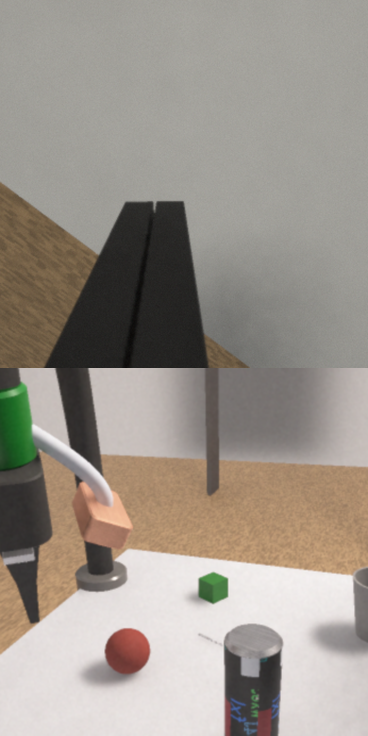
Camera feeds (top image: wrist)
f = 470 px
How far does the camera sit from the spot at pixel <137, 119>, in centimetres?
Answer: 26.3 centimetres
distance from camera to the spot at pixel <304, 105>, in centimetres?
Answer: 23.8 centimetres
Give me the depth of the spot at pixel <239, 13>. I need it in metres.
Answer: 0.223 metres
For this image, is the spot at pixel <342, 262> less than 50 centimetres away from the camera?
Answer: Yes
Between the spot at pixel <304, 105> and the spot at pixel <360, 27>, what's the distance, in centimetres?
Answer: 4.6 centimetres
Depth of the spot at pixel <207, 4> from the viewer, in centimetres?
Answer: 22.4 centimetres
